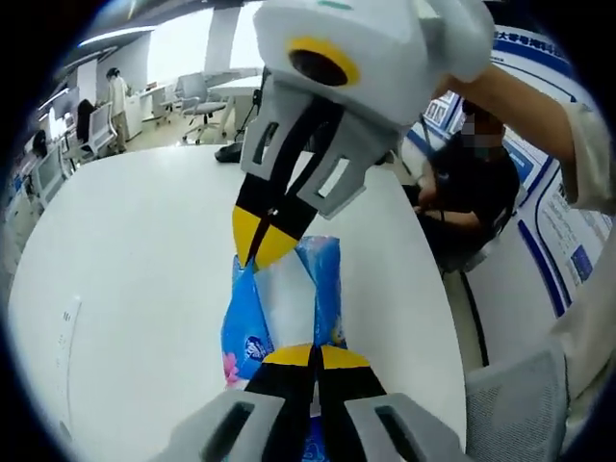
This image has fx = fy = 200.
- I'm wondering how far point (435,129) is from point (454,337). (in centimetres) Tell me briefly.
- The vector from point (454,337) to point (435,129) has a length of 239.6 cm.
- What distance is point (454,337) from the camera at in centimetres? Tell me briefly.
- The distance from the camera to point (454,337) is 23.1 cm.
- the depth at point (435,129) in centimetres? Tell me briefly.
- Looking through the camera, point (435,129) is about 170.8 cm away.
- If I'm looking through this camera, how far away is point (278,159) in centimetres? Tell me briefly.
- The range from the camera to point (278,159) is 10.5 cm.
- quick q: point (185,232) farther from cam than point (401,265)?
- no
